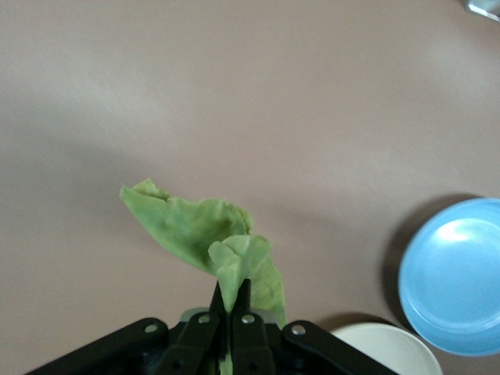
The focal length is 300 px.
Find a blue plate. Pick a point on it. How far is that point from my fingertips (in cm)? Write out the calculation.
Where the fingertips would meet: at (233, 305), depth ~ 16.4 cm
Blue plate: at (457, 275), depth ~ 38.0 cm
Forward = object depth - fingertip depth = 38.0 - 16.4 = 21.6 cm
Right of the fingertips ~ 27.0 cm
Down from the fingertips ~ 4.5 cm
Distance = sqrt(forward**2 + right**2 + down**2) = sqrt(21.6**2 + 27.0**2 + 4.5**2) = 34.9 cm
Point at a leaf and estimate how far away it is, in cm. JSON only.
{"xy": [205, 238], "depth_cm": 15.6}
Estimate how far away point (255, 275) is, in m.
0.16
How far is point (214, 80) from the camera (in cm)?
34.8
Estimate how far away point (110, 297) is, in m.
0.38
